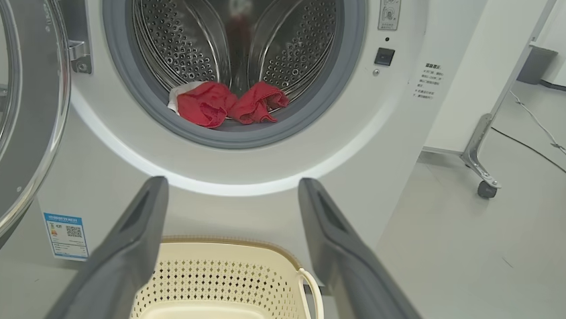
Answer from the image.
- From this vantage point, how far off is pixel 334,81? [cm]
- That's 44.9 cm.
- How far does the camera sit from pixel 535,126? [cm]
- I'd estimate 200.0 cm.
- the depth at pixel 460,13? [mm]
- About 410 mm from the camera.
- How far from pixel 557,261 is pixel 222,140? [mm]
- Approximately 979 mm.
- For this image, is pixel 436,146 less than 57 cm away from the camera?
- no
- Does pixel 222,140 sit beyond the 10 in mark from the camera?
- yes
